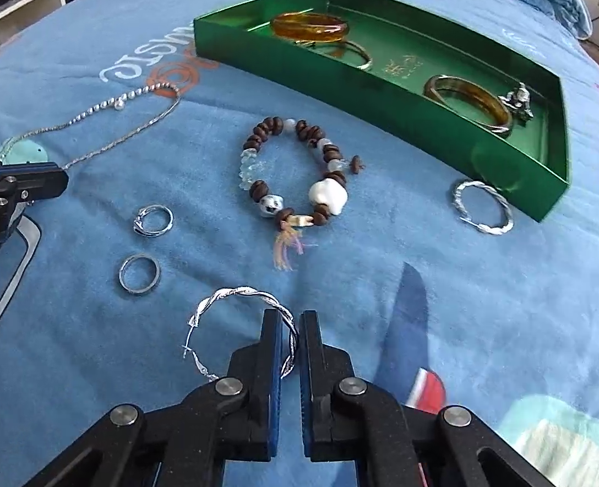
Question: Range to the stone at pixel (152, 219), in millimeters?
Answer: The stone at pixel (152, 219) sits about 161 mm away.

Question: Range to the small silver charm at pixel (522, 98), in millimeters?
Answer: The small silver charm at pixel (522, 98) sits about 226 mm away.

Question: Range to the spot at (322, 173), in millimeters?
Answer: The spot at (322, 173) sits about 178 mm away.

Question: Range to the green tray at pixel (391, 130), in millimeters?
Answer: The green tray at pixel (391, 130) sits about 201 mm away.

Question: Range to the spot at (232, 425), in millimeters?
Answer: The spot at (232, 425) sits about 70 mm away.

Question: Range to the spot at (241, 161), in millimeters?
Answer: The spot at (241, 161) sits about 182 mm away.

